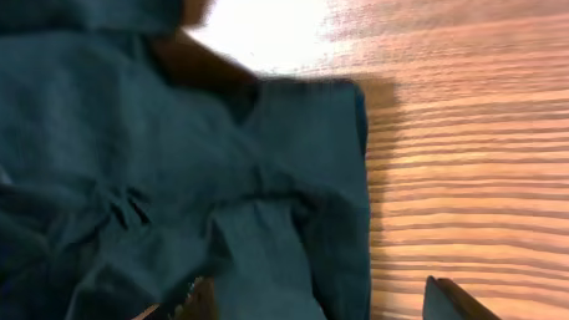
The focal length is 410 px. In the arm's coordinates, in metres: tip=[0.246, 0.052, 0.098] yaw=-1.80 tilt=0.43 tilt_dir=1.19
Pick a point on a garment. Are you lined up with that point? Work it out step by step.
Garment: at (127, 184)
Going straight down, the gripper lands at: (428, 144)
Gap right in the image ≈ -0.191 m
Gap up in the image ≈ -0.053 m
Image right, in the arm's axes = (cos(yaw), sin(yaw)) = (cos(-1.80), sin(-1.80)) = (-0.227, -0.974)
Image up, in the arm's axes = (-sin(yaw), cos(yaw)) = (0.974, -0.227)
Move = gap right · image right + gap up · image up = -0.191 · (-0.227, -0.974) + (-0.053) · (0.974, -0.227) = (-0.008, 0.198) m
Goal = tip + move = (0.246, 0.052) + (-0.008, 0.198) = (0.238, 0.250) m
Length of the move = √((-0.008)² + 0.198²) = 0.198 m
Lined up (within 0.02 m)? 0.198 ≥ 0.02, so no
